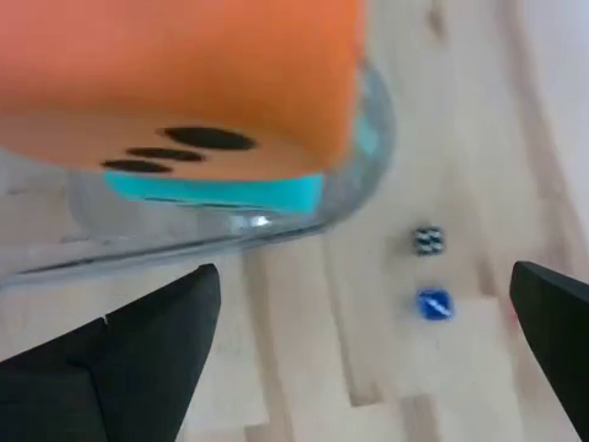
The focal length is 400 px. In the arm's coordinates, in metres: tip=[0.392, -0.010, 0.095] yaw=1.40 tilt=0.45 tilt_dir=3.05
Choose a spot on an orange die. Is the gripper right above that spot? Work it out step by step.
Orange die: at (158, 74)
Where the gripper would land: (364, 274)
Gap right in the picture ≈ -0.032 m
Gap up in the picture ≈ 0.033 m
Picture right, in the arm's axes = (cos(yaw), sin(yaw)) = (cos(1.40), sin(1.40)) = (0.170, 0.985)
Picture up, in the arm's axes = (-sin(yaw), cos(yaw)) = (-0.985, 0.170)
Move = gap right × picture right + gap up × picture up = -0.032 × (0.170, 0.985) + 0.033 × (-0.985, 0.170) = (-0.038, -0.026) m
Goal = tip + move = (0.392, -0.010) + (-0.038, -0.026) = (0.354, -0.036) m
Length of the move = √((-0.038)² + (-0.026)²) = 0.046 m
Lined up (within 0.02 m)? 0.046 ≥ 0.02, so no
